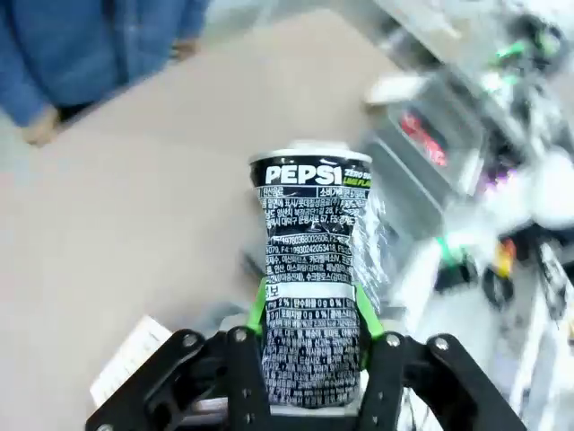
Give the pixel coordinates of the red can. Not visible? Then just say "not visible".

not visible

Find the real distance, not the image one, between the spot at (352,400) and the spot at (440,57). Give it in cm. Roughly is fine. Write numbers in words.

One hundred seventy-four centimetres.

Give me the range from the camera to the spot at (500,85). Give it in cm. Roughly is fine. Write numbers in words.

One hundred forty centimetres.

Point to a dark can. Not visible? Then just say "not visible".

(309,233)

